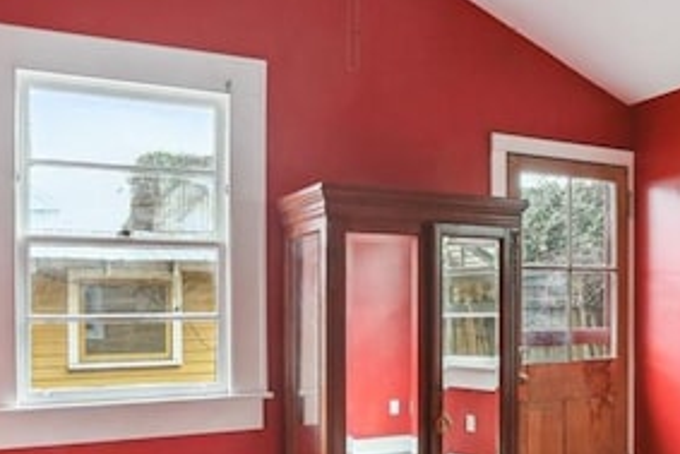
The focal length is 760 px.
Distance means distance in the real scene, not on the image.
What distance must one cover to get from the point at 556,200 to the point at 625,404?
1359mm

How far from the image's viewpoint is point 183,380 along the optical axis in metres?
3.60

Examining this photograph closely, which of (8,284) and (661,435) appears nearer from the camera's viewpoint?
(8,284)

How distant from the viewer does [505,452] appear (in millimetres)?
3473

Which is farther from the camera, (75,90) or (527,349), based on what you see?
(527,349)

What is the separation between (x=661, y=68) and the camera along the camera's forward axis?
13.9ft

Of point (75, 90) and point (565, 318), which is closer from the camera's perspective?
point (75, 90)

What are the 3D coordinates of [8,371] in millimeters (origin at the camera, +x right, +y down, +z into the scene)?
(-1349, 610, 3288)

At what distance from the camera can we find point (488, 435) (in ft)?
11.3

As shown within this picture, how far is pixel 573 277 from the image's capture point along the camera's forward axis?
4444mm

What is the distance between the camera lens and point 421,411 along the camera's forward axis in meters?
3.33

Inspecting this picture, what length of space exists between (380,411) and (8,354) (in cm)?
156

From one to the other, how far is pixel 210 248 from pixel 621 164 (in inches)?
102

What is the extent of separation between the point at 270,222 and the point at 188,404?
36.8 inches

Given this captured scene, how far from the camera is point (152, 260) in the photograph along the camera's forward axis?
3595 mm

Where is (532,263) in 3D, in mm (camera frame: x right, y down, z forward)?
(1130, 215, 4349)

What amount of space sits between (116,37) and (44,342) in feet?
4.48

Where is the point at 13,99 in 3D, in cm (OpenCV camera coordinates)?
(-132, -50, 341)

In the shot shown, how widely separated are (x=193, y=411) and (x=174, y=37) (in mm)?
1710

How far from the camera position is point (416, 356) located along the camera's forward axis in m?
3.37

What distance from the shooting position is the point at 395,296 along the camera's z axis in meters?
3.38
